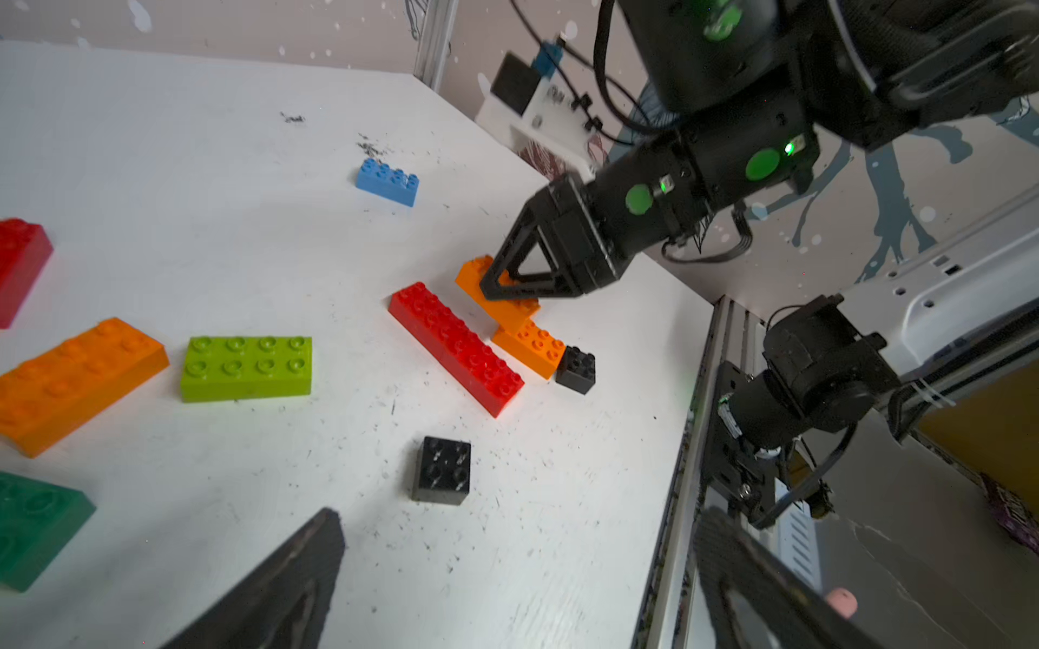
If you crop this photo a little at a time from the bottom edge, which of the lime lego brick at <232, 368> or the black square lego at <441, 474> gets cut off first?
the black square lego
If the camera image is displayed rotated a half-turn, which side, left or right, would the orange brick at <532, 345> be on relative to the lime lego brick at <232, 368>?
left
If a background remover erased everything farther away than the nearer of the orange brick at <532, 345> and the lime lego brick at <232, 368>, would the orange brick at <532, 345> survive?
no
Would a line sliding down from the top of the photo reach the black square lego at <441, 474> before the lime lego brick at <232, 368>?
no
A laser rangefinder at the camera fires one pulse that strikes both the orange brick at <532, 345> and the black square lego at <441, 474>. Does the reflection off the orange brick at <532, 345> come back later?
yes
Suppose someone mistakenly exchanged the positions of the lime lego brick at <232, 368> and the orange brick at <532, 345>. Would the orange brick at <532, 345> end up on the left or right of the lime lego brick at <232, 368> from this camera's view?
left
